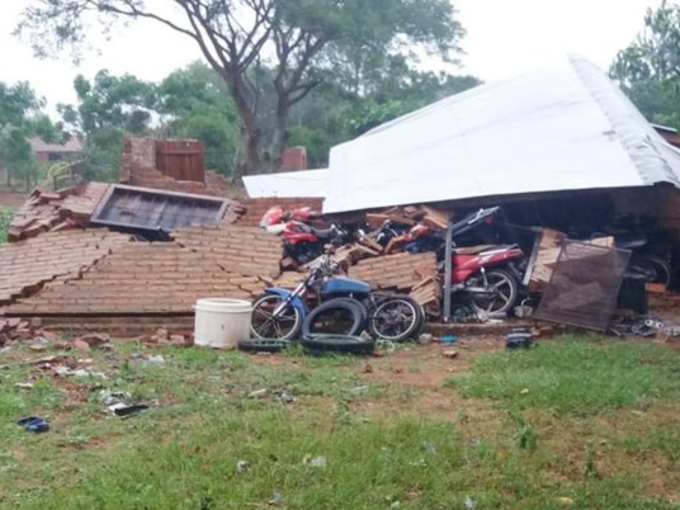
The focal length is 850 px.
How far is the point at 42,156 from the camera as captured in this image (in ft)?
74.3

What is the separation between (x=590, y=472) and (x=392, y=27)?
65.2ft

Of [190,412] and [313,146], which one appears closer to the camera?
[190,412]

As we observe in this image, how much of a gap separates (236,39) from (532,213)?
13.8m

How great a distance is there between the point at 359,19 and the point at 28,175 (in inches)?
364

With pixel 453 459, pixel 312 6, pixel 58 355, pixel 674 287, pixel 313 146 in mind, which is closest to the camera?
pixel 453 459

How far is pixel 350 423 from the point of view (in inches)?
213

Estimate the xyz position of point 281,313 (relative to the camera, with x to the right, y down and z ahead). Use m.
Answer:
(-0.62, 0.62, 8.94)

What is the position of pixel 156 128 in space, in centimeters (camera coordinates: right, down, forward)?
(-501, -345, 2325)

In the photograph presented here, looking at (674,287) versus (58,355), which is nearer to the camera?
(58,355)

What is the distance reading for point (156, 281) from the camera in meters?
9.82

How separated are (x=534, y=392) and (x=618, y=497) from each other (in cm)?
201

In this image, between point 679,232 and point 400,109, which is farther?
point 400,109

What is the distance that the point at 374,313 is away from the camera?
9.07 meters

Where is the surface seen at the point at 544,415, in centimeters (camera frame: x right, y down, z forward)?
(135, 106, 562)

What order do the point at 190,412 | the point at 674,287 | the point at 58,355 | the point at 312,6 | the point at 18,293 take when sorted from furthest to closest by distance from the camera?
1. the point at 312,6
2. the point at 674,287
3. the point at 18,293
4. the point at 58,355
5. the point at 190,412

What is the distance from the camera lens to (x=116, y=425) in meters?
5.32

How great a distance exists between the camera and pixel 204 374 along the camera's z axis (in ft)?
22.8

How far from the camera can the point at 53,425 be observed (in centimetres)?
533

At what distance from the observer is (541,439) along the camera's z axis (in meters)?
5.12

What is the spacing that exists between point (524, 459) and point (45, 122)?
1933cm

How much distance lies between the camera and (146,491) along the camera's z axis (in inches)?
159

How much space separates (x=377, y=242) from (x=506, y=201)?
184cm
